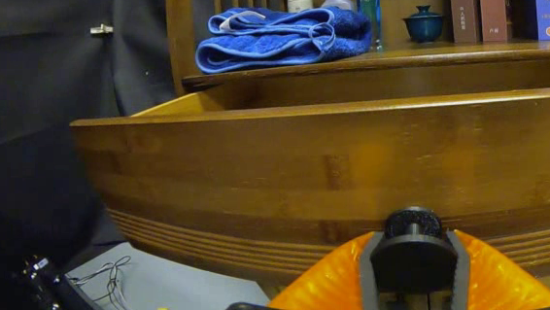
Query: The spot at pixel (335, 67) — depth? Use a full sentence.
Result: In camera coordinates, the spot at pixel (335, 67) has a depth of 28.3cm.
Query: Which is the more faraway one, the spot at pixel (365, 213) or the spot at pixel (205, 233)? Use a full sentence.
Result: Depth comparison of the spot at pixel (365, 213) and the spot at pixel (205, 233): the farther is the spot at pixel (205, 233).
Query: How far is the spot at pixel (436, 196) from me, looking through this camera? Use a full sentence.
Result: The spot at pixel (436, 196) lies at roughly 12.9cm from the camera.
